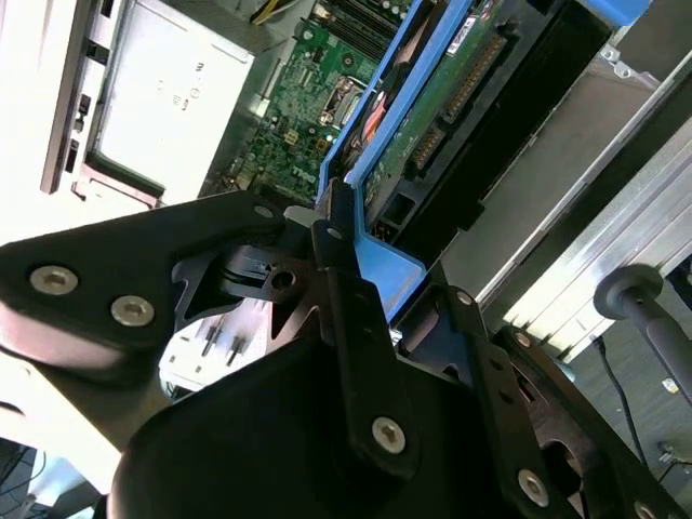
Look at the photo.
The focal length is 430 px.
Question: Would you say the blue rails near [377, 271] sits under 9.3 centimeters away from the camera?
[A] No
[B] Yes
Answer: A

Question: I'm trying to figure out how much farther back point [216, 327] is than point [455, 255]. Any idea?
[A] 12 centimeters
[B] 7 centimeters
[C] 4 centimeters
Answer: A

Question: How far away from the viewer does point [659, 210] sit?
[A] 182 centimeters
[B] 352 centimeters
[C] 94 centimeters
[D] 49 centimeters
Answer: D

Question: How far into the scene is point [215, 64], counting from the camera?
[A] 6 centimeters
[B] 13 centimeters
[C] 27 centimeters
[D] 3 centimeters
Answer: C

Question: How far is it from point [216, 327] over to the blue rails near [377, 271]?
[A] 15 centimeters
[B] 48 centimeters
[C] 27 centimeters
Answer: B

Question: Need to know the nearer one: point [511, 183] or point [61, 28].
[A] point [511, 183]
[B] point [61, 28]
Answer: B

Question: Q: distance between point [511, 183] and point [643, 481]?
[A] 56 centimeters
[B] 37 centimeters
Answer: B

